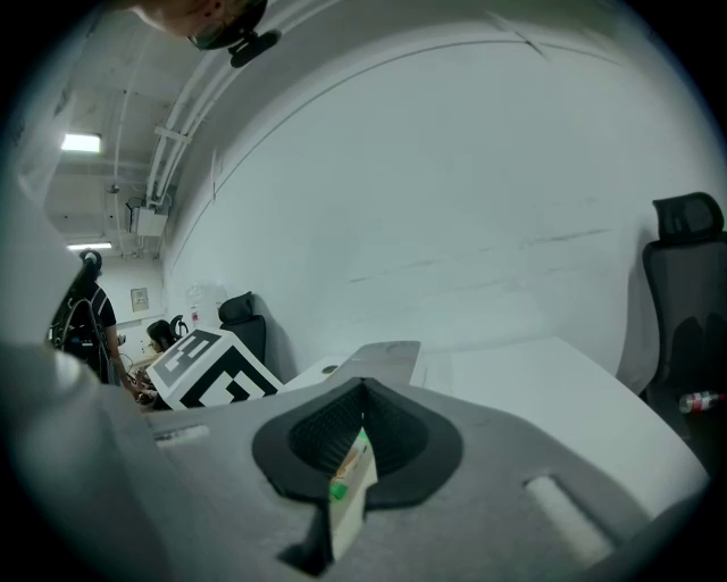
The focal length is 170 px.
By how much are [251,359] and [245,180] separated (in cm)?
134.7

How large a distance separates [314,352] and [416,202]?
2.539ft

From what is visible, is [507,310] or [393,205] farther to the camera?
[393,205]

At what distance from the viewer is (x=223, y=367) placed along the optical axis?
88mm

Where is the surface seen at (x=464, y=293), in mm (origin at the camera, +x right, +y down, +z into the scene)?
(314, 6, 504)

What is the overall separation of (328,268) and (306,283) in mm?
144

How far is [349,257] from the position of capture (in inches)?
25.67

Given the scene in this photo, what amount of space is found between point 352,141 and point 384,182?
0.879 feet

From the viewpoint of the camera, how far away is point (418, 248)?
1.794 ft

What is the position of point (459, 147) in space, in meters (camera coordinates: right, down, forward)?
(0.322, -0.498, 0.440)

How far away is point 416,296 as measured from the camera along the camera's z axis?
568 millimetres

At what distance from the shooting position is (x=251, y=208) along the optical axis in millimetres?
884

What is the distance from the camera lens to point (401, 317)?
596 mm

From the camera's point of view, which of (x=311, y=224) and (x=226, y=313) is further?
(x=226, y=313)

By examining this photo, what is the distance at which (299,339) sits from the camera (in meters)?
0.815

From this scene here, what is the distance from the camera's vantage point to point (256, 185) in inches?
33.70

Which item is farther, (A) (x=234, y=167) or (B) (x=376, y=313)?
(A) (x=234, y=167)
